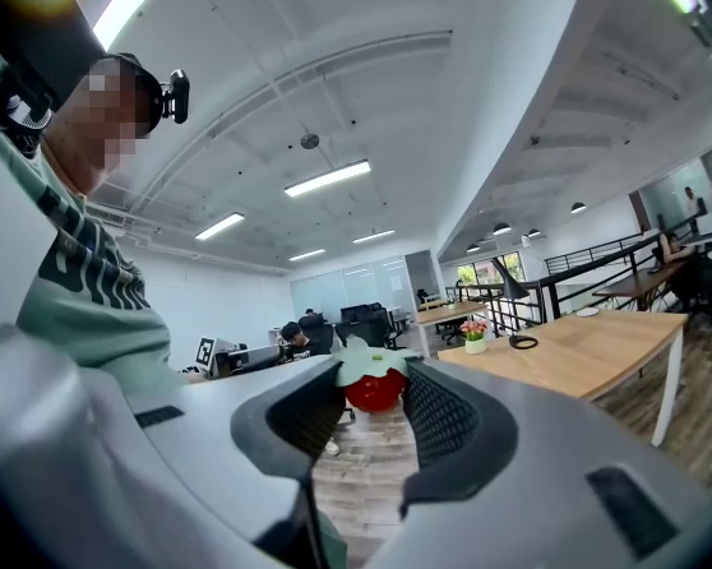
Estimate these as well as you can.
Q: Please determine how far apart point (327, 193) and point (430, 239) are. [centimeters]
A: Straight line: 366.5 centimeters.
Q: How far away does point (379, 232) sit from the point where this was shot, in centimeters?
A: About 525.6 centimeters.
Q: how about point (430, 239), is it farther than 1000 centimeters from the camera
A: No.
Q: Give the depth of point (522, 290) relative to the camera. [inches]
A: The camera is 32.1 inches from point (522, 290).
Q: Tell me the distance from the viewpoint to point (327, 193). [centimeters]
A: About 406.3 centimeters.
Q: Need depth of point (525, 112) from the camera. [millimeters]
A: 676 millimeters or so.
